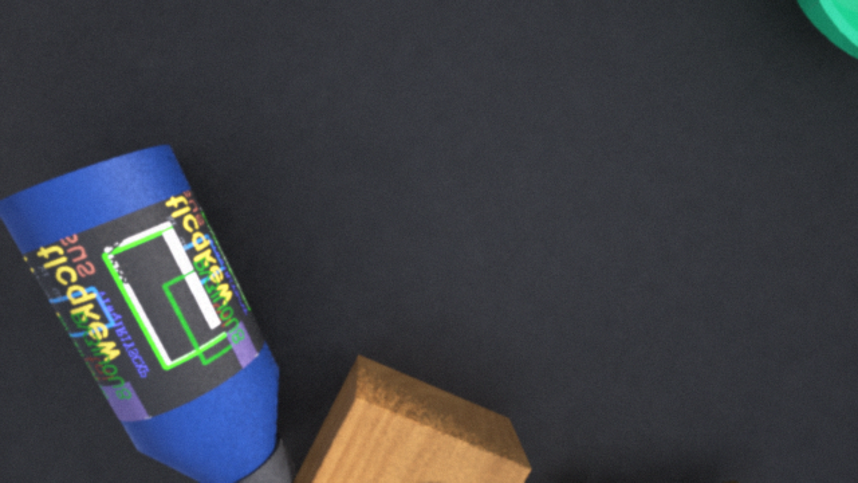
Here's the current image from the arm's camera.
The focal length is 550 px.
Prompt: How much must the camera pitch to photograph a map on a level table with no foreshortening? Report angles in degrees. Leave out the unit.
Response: 14

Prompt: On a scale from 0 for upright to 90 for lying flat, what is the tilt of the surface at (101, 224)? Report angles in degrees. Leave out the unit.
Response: 69

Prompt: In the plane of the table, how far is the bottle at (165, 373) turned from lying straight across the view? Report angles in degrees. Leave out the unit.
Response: 70

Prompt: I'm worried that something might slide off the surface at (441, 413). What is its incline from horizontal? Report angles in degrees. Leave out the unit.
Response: 90

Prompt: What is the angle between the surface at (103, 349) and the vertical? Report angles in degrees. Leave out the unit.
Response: 71

